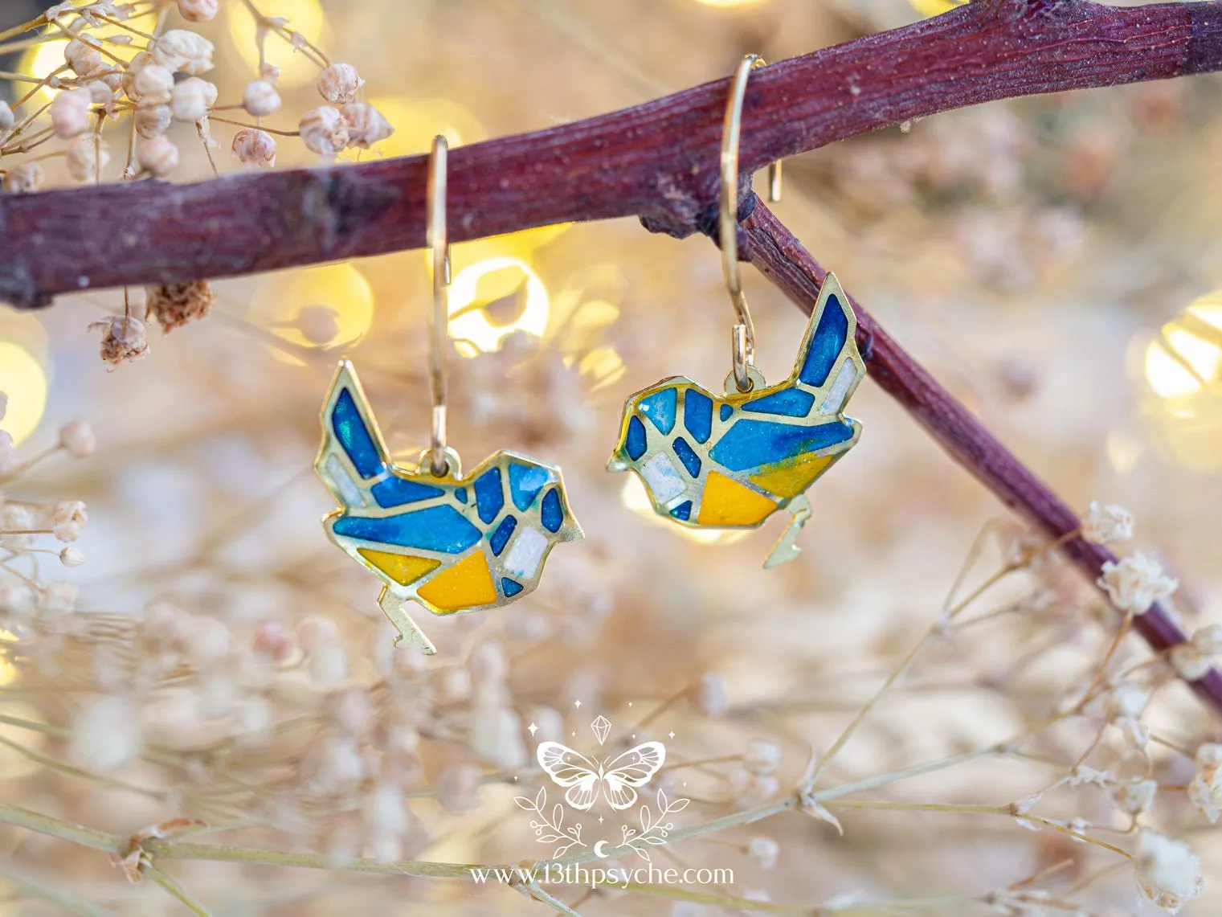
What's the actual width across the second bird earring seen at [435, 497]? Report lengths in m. 0.019m
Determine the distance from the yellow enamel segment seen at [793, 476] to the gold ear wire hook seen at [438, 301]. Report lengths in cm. 3.3cm
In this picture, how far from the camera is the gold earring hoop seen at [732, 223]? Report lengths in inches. 4.4in
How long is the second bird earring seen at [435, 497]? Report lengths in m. 0.041m
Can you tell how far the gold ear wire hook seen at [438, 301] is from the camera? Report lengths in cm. 11.6cm
